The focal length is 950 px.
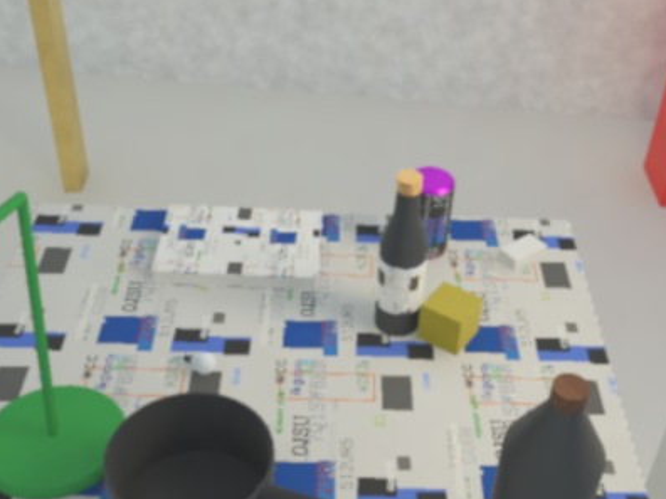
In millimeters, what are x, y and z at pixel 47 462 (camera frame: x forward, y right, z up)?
(1044, -309, -232)

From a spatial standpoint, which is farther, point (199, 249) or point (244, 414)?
point (199, 249)

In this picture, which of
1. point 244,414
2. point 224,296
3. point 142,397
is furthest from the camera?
point 224,296

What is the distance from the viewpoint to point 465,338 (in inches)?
47.72

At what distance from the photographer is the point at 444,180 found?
1.30 meters

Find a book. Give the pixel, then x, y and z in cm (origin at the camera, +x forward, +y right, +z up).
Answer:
[239, 247], at (133.5, -12.9, 0.2)

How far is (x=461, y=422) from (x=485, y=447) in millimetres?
45

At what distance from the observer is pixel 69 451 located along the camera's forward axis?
105.8 cm

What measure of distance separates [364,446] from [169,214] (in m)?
0.49

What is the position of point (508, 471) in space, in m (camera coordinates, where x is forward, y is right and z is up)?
(0.788, 0.147, -0.186)

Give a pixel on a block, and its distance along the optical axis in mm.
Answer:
(449,318), 1182 mm

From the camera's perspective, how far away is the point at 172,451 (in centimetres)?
106.8

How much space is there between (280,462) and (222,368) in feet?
0.54

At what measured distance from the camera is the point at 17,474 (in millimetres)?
1031

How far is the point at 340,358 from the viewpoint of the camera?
1203 millimetres

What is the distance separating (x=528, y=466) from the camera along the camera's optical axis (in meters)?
0.77

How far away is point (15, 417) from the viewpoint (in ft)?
3.59

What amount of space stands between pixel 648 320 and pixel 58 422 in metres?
1.99

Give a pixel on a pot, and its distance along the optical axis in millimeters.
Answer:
(206,479), 1047 millimeters
